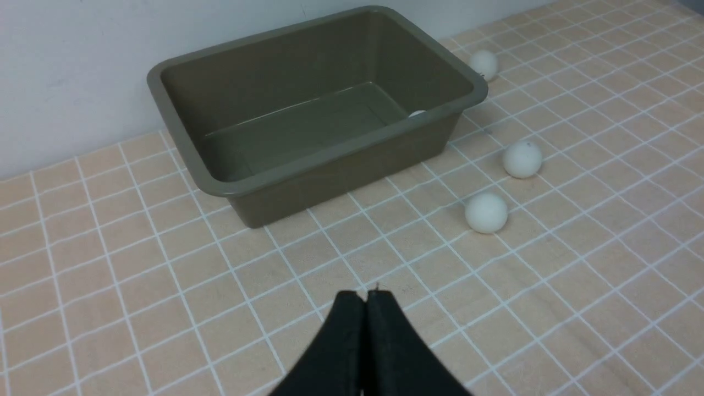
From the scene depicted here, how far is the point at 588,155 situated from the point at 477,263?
0.225 metres

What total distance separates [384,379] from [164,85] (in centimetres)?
52.7

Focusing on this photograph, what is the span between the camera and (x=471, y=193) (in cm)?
54.2

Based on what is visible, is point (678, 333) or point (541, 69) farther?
point (541, 69)

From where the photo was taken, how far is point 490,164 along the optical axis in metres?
0.577

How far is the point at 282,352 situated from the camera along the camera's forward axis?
41.2 cm

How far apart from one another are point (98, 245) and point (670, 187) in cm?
60.5

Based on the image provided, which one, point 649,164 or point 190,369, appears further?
point 649,164

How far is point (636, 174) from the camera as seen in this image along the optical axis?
0.565 meters

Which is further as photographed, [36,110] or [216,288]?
[36,110]

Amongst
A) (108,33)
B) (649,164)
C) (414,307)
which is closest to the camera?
(414,307)

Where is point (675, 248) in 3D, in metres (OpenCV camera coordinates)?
(0.314, 0.043, 0.488)

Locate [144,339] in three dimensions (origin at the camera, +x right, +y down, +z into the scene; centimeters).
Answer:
(-17.7, 11.4, 42.1)

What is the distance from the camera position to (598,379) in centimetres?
39.5

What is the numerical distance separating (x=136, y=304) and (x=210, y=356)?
0.091 meters

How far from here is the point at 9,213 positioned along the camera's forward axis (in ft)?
1.702

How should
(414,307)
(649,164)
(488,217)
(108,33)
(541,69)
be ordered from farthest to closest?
1. (541,69)
2. (649,164)
3. (108,33)
4. (488,217)
5. (414,307)

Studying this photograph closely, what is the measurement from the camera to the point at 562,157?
1.925ft

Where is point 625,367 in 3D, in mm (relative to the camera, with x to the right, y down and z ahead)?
(219, 131, 403)

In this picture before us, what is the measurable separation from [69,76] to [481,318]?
1.578 ft

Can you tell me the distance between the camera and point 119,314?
0.436 metres

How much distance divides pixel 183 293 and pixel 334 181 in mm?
175

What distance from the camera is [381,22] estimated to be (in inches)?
24.39
